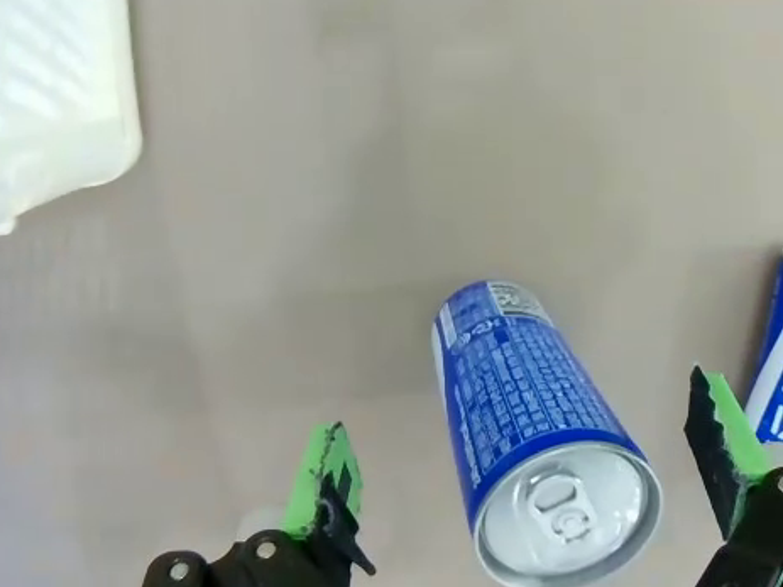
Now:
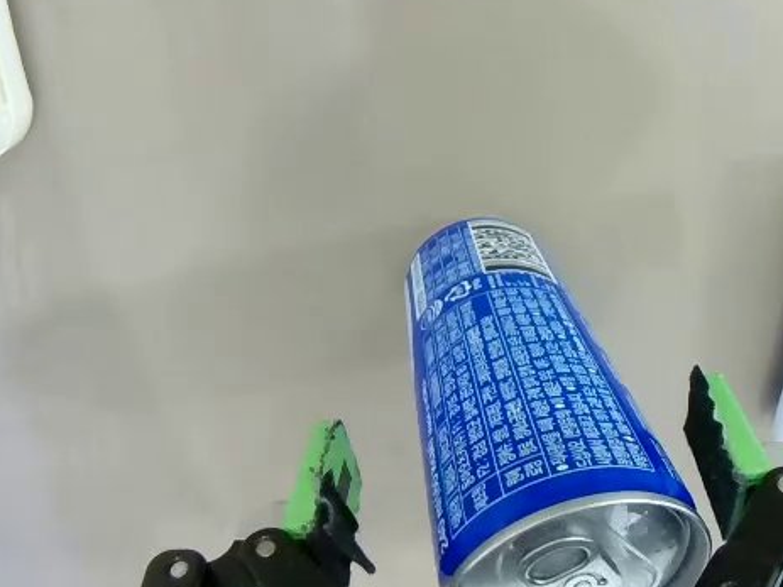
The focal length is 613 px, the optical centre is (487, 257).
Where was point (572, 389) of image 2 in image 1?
[569, 387]
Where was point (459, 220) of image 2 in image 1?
[480, 280]
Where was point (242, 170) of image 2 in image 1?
[315, 223]
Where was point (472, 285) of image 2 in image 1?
[493, 323]
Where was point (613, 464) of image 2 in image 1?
[597, 425]
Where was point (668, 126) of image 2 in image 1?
[647, 219]
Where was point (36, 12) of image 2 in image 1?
[157, 68]
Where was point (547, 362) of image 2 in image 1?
[551, 371]
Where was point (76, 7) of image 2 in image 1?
[194, 72]
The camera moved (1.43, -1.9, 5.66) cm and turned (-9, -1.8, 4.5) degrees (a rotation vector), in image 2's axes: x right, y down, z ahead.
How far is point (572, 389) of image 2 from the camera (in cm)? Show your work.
Match in image 1: (569, 387)
Lens distortion: small
Without the rotation = (569, 387) rotated by (9, 1.8, -4.5) degrees = (593, 282)
Disparity in y = 282 - 389 = -107 px
Pixels from centre = 282 - 257 = 25 px
Depth = (focal length · move down - pixels from centre · move ahead) / disparity = (613 · (-1.9) - 25 · 5.66) / (-107) = (-1164.7 - 141.5) / (-107) = -1306.2 / (-107) = 12.2 cm
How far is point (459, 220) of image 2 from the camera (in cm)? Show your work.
Match in image 1: (480, 280)
Lens distortion: small
Without the rotation = (480, 280) rotated by (9, 1.8, -4.5) degrees = (497, 183)
Disparity in x = 497 - 459 = 38 px
Pixels from centre = 497 - 487 = 10 px
Depth = (focal length · move right - pixels from centre · move ahead) / disparity = (613 · 1.43 - 10 · 5.66) / 38 = (876.59 - 56.6) / 38 = 819.99 / 38 = 21.6 cm
